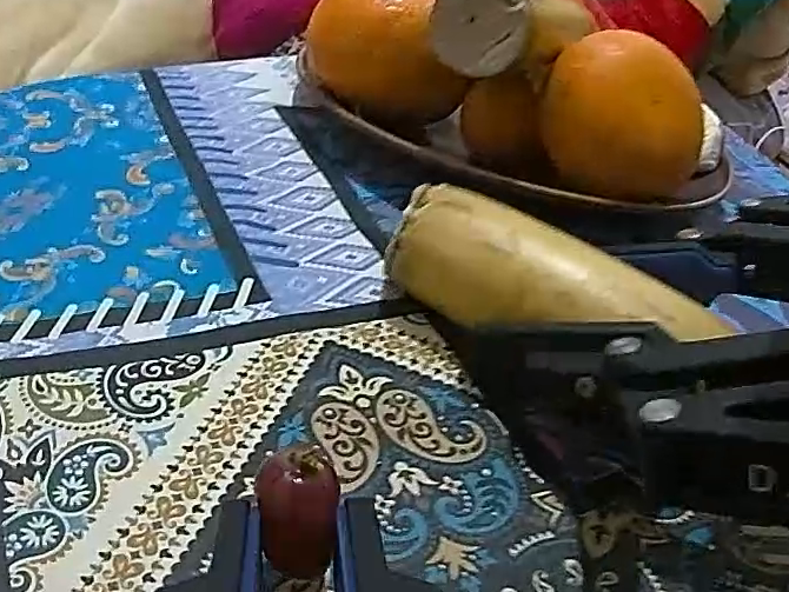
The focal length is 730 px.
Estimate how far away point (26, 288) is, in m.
0.193
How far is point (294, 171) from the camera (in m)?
0.255
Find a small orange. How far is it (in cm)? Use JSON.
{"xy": [368, 39], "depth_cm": 23.8}
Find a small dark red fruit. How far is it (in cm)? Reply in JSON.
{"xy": [296, 491], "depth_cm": 12.0}
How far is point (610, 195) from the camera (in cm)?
22.4
